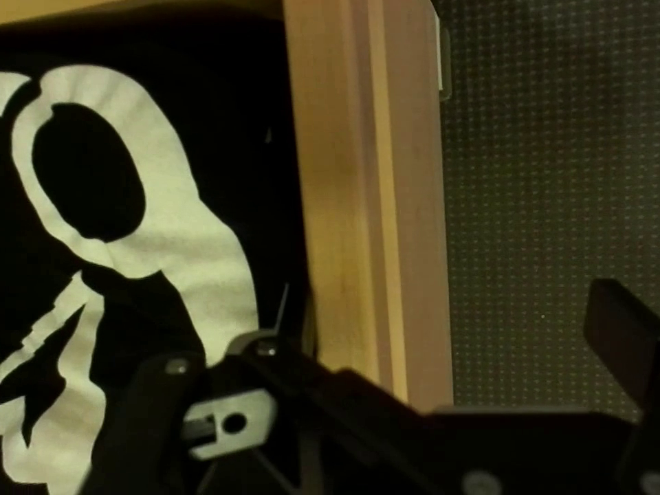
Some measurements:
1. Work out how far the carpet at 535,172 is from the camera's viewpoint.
105.8 cm.
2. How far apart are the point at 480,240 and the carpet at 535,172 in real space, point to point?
Best guess: 19.0 cm.
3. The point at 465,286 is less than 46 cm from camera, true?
No.
